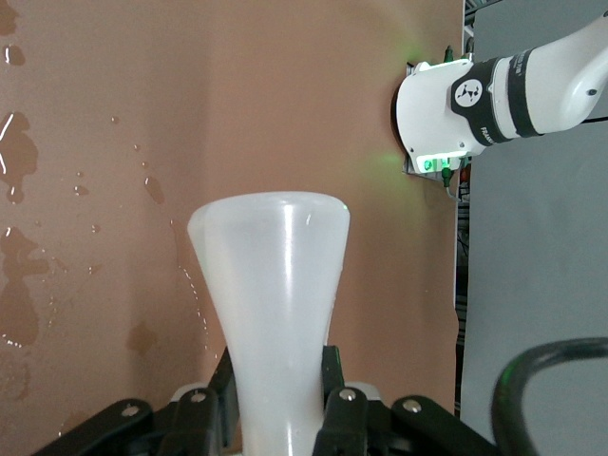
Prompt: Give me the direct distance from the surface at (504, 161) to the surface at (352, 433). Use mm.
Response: 1336 mm

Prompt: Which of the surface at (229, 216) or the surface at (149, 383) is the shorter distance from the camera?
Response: the surface at (229, 216)

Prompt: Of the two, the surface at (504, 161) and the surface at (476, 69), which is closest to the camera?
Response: the surface at (476, 69)

